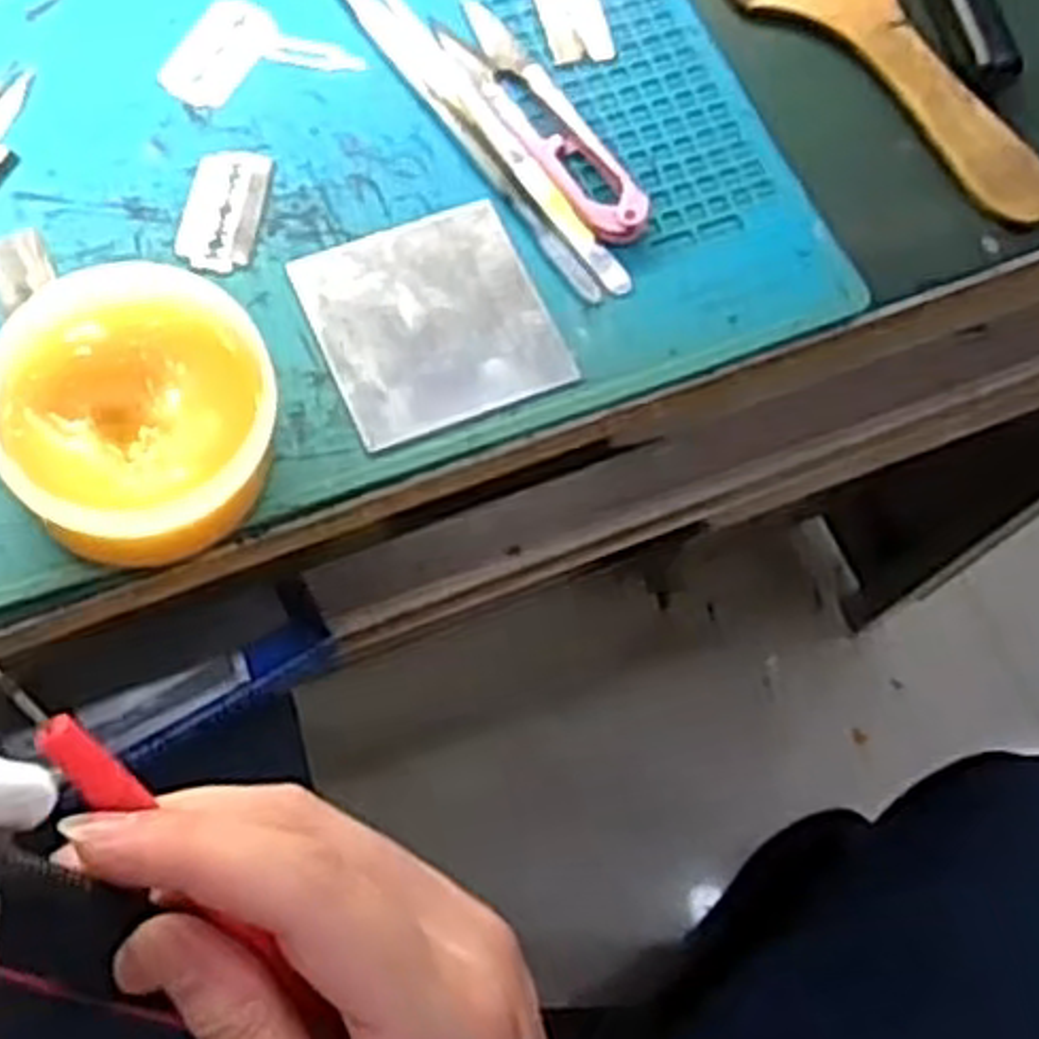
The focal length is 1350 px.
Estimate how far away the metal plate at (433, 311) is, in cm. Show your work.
Opposite edges: (324, 363), (536, 287)
Actual span ≈ 6.7 cm
Apparent span = √((536 − 324)² + (363 − 287)²) = 225 px
Distance = focal length × actual span / apparent span = 1350 × 6.7 / 225 = 40.2 cm
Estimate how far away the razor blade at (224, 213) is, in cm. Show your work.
Opposite edges: (240, 151), (206, 273)
Actual span ≈ 3.9 cm
Apparent span = √((240 − 206)² + (273 − 151)²) = 127 px
Distance = focal length × actual span / apparent span = 1350 × 3.9 / 127 = 41.5 cm
